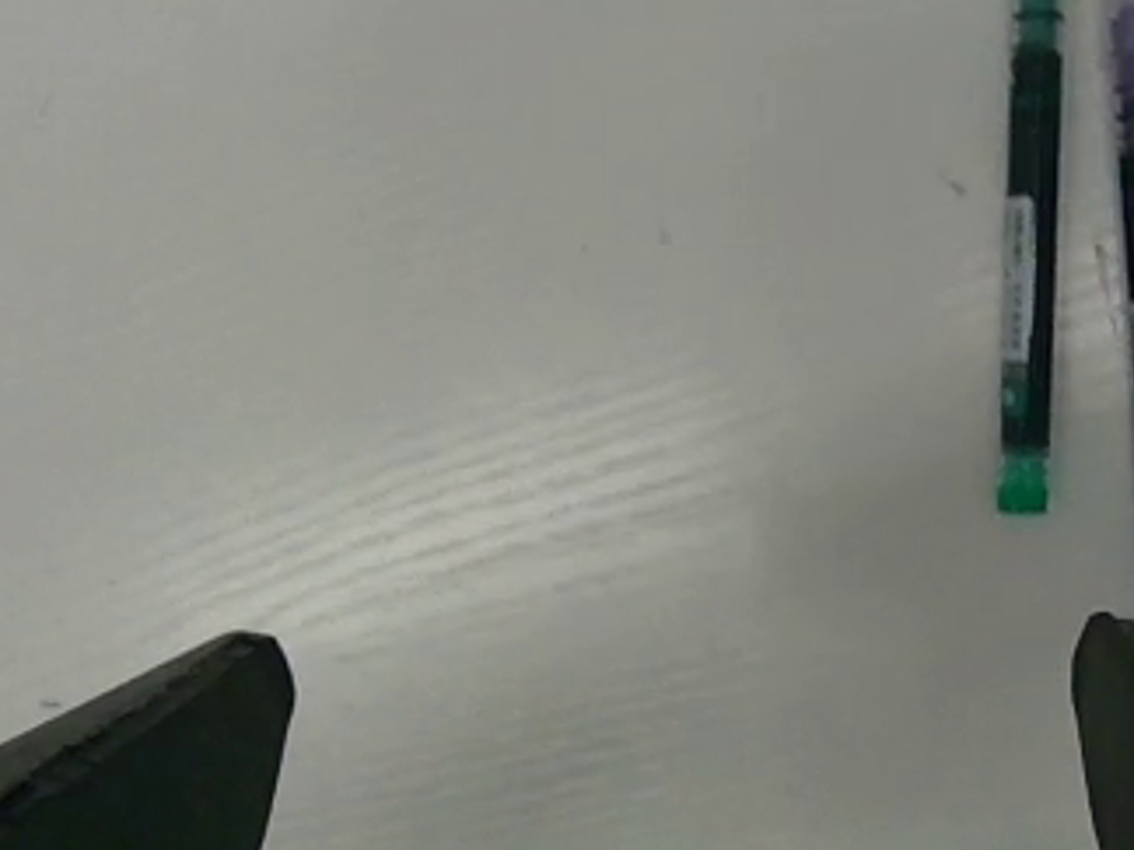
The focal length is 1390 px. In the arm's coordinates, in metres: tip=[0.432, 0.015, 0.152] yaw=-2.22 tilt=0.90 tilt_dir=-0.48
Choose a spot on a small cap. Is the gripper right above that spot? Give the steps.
Small cap: at (1020, 494)
Where the gripper would land: (839, 580)
Error right in the image ≈ 0.036 m
Error up in the image ≈ 0.016 m
Image right, in the arm's axes = (cos(yaw), sin(yaw)) = (cos(-2.22), sin(-2.22)) = (-0.605, -0.797)
Image up, in the arm's axes = (-sin(yaw), cos(yaw)) = (0.797, -0.605)
Move = error right · image right + error up · image up = 0.036 · (-0.605, -0.797) + 0.016 · (0.797, -0.605) = (-0.009, -0.038) m
Target = tip + move = (0.432, 0.015) + (-0.009, -0.038) = (0.423, -0.023) m
Length of the move = √((-0.009)² + (-0.038)²) = 0.039 m
Lined up (within 0.02 m)? 0.039 ≥ 0.02, so no
